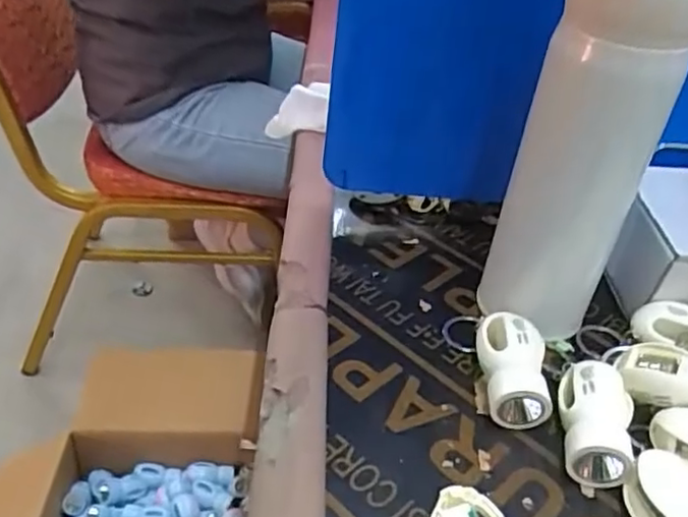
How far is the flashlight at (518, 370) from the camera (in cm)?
35.4
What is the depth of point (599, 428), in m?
0.317
